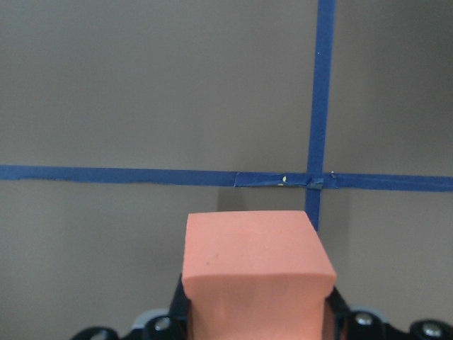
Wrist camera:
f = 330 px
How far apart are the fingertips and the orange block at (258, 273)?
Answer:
About 20 millimetres.
